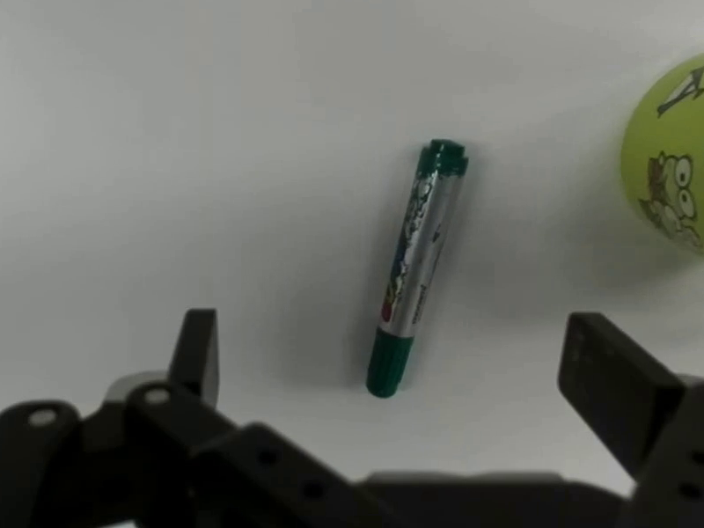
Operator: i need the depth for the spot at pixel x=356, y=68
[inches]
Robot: 10.7 inches
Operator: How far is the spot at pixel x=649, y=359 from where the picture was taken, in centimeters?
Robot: 14.0 centimeters
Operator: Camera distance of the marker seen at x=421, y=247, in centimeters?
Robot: 28.0 centimeters
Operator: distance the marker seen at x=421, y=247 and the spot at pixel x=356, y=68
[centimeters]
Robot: 8.1 centimeters
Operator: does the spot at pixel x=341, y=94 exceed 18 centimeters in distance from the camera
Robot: yes
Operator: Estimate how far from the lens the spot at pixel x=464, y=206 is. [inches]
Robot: 11.6 inches
